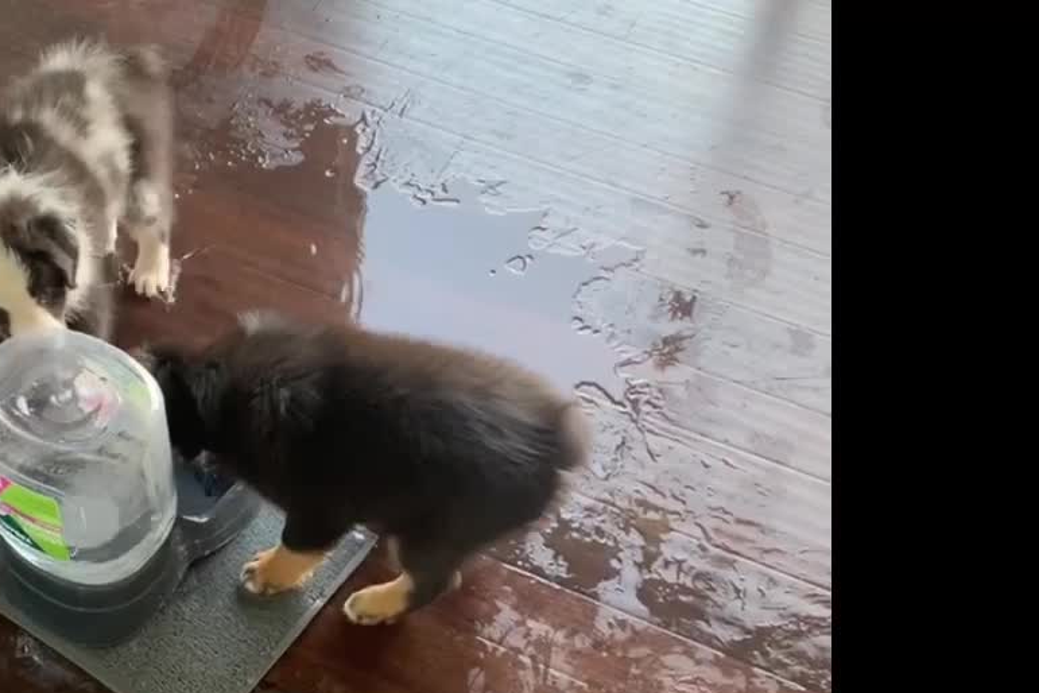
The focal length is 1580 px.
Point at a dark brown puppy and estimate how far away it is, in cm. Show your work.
Position in the image: (373, 444)
Edges: (142, 362), (559, 486)
Apparent span = √((559 - 142)² + (486 - 362)²) = 435 px
Physical span ≈ 36.2 cm
Depth = focal length · physical span / apparent span = 1580 · 36.2 / 435 = 131.5 cm
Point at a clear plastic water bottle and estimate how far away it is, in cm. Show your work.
Position in the image: (72, 455)
Edges: (23, 336), (123, 579)
Apparent span = √((123 - 23)² + (579 - 336)²) = 263 px
Physical span ≈ 23.0 cm
Depth = focal length · physical span / apparent span = 1580 · 23.0 / 263 = 138.2 cm
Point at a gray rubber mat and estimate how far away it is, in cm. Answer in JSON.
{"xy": [178, 634], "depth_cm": 144.6}
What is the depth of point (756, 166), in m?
1.812
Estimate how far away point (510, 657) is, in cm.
144.6
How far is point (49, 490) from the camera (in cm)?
133.7
